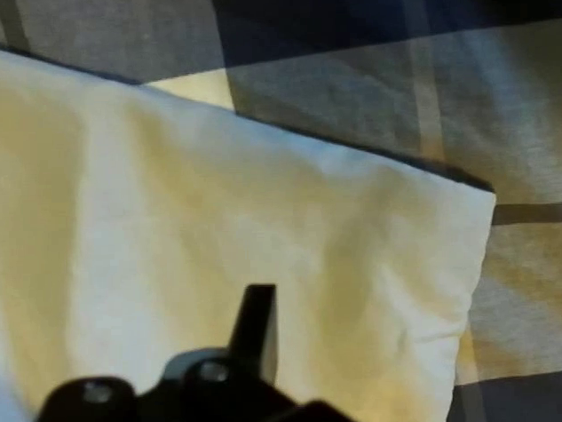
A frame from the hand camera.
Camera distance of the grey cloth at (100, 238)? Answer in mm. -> 294
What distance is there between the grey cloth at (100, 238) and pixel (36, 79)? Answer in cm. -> 7
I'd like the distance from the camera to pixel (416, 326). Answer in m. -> 0.28
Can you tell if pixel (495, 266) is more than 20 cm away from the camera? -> yes
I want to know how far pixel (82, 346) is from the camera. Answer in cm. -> 30
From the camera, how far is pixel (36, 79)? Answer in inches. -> 11
